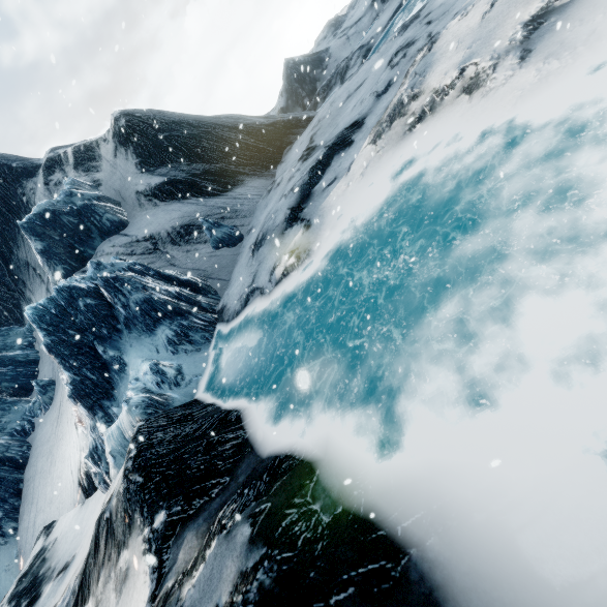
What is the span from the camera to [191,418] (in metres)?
7.66

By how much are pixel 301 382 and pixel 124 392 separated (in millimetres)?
8959

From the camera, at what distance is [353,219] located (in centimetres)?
776

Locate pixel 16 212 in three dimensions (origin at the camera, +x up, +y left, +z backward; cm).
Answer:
(803, 2532, -2911)

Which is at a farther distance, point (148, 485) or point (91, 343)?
point (91, 343)

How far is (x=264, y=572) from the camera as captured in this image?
10.5ft

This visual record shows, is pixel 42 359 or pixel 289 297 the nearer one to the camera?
pixel 289 297

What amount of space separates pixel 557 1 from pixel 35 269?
111ft

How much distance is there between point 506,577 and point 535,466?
0.80 m

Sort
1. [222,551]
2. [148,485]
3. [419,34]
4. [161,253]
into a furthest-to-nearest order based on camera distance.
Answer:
1. [161,253]
2. [419,34]
3. [148,485]
4. [222,551]

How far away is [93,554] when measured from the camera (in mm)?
6615

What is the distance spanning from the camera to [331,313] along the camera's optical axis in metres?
6.61

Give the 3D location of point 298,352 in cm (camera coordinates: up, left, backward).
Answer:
(-100, 10, -686)

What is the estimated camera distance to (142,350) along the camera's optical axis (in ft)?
40.7

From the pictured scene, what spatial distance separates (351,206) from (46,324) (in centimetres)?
1336

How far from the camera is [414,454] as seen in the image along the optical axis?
11.1 feet

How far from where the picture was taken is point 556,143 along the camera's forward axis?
426cm

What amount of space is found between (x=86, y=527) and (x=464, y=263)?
13.7 m

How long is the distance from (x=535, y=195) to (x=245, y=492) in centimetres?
544

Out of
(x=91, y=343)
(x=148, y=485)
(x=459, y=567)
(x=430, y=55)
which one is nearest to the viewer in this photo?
(x=459, y=567)

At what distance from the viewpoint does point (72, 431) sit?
1503 centimetres

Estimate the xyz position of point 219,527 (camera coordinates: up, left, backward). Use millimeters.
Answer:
(-2851, 1063, -4212)

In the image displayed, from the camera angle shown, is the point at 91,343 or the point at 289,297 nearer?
the point at 289,297
